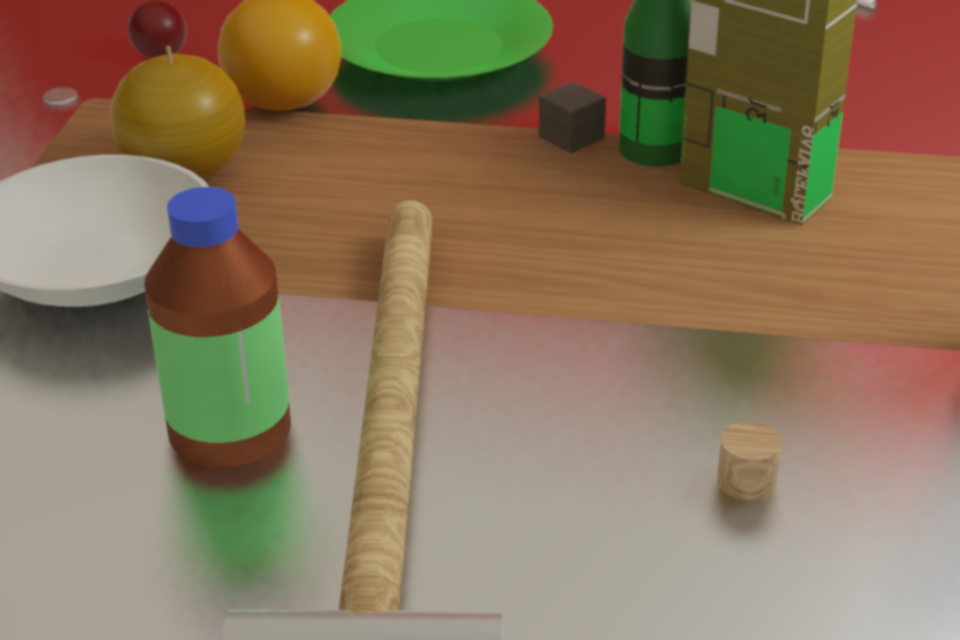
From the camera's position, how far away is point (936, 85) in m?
1.076

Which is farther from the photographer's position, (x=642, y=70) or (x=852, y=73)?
(x=852, y=73)

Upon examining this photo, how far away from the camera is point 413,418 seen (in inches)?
30.18

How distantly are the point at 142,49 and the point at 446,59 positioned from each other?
20.6 centimetres

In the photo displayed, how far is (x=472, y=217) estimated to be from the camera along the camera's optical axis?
94.5 centimetres

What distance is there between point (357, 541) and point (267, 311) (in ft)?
0.382

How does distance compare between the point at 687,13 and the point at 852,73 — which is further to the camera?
the point at 852,73

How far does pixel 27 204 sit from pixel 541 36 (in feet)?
1.217

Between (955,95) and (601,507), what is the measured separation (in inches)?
18.68

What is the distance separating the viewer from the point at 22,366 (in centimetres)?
83.2

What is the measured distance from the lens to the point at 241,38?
101.2 cm

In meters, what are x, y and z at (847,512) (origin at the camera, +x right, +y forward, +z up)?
(0.166, 0.734, -0.087)

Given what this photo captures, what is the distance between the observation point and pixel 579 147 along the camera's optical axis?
100.7 centimetres

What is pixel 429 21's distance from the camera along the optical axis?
115.7cm

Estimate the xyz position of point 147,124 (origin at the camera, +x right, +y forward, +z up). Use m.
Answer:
(-0.191, 0.934, 0.112)

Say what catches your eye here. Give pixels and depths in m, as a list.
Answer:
- cube [572,117]: 0.991 m
- ball [156,29]: 1.094 m

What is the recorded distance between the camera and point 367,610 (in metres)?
0.651

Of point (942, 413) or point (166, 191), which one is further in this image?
point (166, 191)
